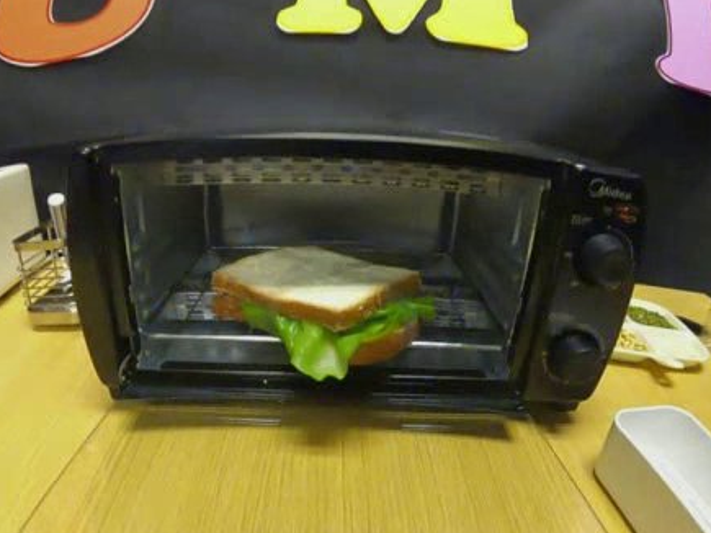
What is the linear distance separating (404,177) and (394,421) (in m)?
0.172

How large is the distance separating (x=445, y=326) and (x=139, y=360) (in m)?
0.209

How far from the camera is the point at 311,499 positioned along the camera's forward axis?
246 mm

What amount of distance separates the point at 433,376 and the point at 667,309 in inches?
16.28

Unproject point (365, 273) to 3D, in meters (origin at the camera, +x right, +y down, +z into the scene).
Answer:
(0.006, 0.005, 0.342)

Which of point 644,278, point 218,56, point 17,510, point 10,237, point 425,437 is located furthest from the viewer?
point 644,278

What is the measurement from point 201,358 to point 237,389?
0.035m

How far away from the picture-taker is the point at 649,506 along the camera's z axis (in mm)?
208

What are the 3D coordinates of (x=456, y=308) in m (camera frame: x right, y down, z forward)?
(0.076, 0.034, 0.386)

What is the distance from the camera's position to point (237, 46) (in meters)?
0.641

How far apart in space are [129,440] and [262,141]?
0.708 feet

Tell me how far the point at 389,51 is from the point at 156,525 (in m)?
0.666

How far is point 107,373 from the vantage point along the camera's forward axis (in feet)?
1.006

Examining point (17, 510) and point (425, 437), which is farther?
point (425, 437)

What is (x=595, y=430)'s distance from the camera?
12.35 inches

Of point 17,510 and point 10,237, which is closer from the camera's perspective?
point 17,510

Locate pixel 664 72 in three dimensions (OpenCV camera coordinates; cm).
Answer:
(45.5, -37.8, 65.4)

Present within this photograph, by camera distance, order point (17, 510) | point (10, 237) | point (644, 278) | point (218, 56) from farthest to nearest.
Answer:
1. point (644, 278)
2. point (218, 56)
3. point (10, 237)
4. point (17, 510)

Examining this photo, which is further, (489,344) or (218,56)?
(218,56)

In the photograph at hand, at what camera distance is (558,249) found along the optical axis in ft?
0.935

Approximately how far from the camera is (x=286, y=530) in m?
0.222

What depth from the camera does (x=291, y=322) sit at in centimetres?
30.1

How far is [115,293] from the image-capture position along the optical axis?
0.298m
